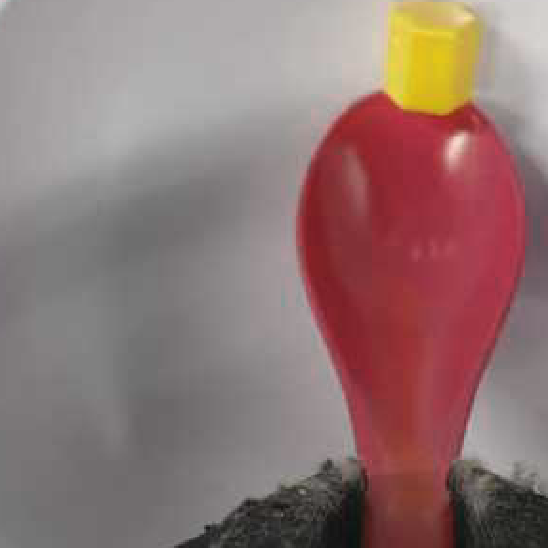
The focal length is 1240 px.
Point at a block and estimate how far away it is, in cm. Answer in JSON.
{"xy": [430, 52], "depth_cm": 19.0}
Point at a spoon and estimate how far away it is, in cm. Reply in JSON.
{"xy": [411, 258], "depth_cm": 18.3}
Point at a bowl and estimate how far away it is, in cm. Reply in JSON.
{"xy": [111, 258], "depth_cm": 20.4}
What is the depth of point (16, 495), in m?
0.187
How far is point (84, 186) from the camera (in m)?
0.197
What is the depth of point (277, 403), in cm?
22.0
